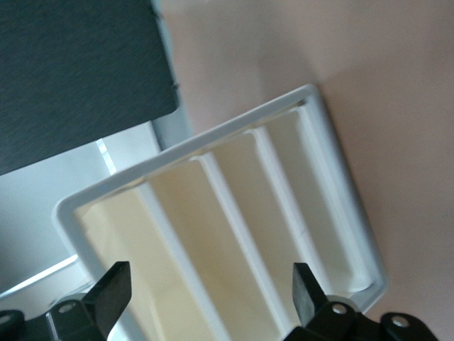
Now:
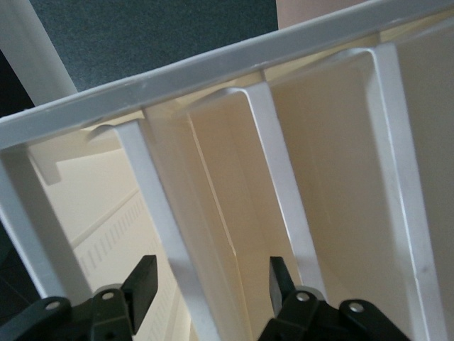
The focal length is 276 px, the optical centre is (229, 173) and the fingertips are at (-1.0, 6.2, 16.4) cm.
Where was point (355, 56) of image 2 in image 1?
[246, 134]
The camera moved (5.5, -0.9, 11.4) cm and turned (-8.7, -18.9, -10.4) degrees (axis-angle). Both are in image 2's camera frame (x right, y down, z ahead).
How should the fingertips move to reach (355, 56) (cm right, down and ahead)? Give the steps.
Match in image 1: (246, 134)
Lens distortion: small
With the camera's turn undone = (246, 134) rotated by (8.7, 18.9, 10.4) degrees = (357, 98)
Shift in y = 98 − 56 = 42 px
Pixels from centre = 98 − 173 = -75 px
Depth = (focal length × move down − pixels from centre × move ahead) ÷ shift = (276 × (-0.9) − (-75) × 11.4) ÷ 42 = (-248.4 − (-855)) ÷ 42 = 606.6 ÷ 42 = 14.4 cm
Right of the camera = (x − centre x) × depth ÷ focal length = (355 − 229) × 14.4 ÷ 276 = 6.6 cm
Down from the camera = (y − centre y) × depth ÷ focal length = (56 − 173) × 14.4 ÷ 276 = -6.1 cm
From the fingertips = (right, down, depth) − fingertips = (6.6, -6.1, 14.4) − (-1.0, 6.2, 16.4) = (7.6, -12.3, -2.0) cm
Would the fingertips close on that exact spot? no
